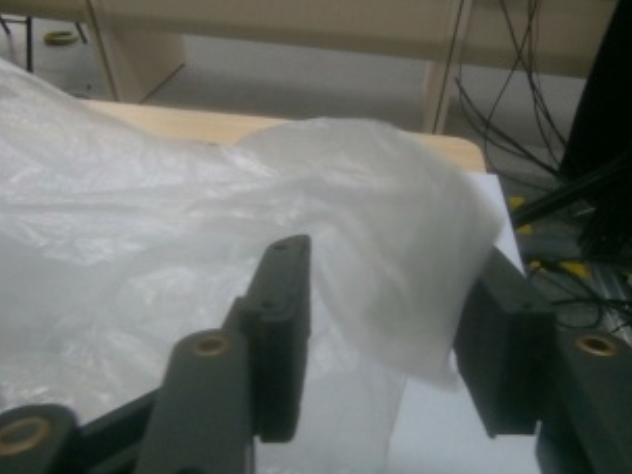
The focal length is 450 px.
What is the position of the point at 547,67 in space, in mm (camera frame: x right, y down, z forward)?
(722, -528, 1372)

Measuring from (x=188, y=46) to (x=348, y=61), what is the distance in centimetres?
81.9

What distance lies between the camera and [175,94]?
1960 millimetres

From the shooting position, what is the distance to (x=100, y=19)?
1.53 meters

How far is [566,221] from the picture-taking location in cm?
133.1

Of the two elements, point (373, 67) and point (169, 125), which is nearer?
point (169, 125)

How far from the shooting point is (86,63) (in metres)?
2.11

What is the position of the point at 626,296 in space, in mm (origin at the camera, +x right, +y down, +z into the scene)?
(802, 153, 1120)

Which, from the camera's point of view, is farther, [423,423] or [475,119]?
[475,119]

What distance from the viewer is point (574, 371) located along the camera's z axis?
0.06m

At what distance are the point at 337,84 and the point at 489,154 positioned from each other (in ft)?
2.72

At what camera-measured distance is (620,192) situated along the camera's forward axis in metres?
1.08

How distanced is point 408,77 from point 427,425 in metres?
2.22

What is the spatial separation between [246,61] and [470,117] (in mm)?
1127

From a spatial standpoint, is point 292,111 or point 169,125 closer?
point 169,125

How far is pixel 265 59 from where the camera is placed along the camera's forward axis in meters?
2.28

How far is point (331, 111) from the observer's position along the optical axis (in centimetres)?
191.6

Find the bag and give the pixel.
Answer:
(398,250)
